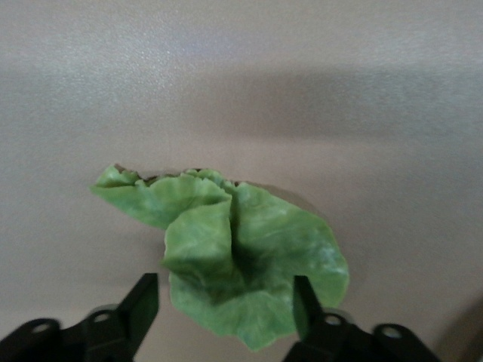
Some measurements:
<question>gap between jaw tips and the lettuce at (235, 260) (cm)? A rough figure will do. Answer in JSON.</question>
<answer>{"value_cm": 2}</answer>
